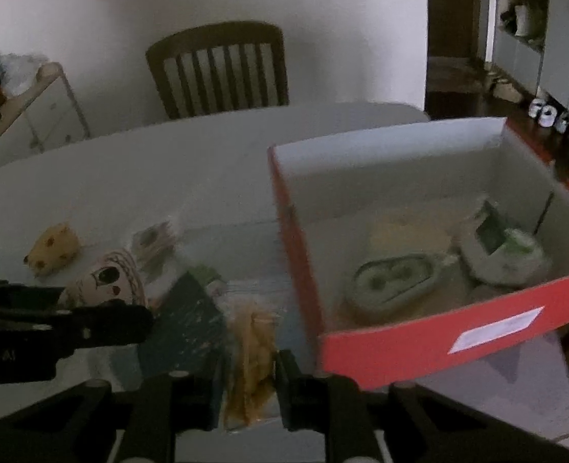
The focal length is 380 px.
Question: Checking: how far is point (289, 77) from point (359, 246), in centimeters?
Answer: It's about 101.6 centimeters.

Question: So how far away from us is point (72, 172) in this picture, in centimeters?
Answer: Roughly 58.8 centimeters.

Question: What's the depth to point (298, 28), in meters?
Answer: Point (298, 28) sits about 1.121 meters away.

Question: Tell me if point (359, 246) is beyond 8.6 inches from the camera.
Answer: yes

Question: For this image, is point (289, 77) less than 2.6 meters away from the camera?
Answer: yes

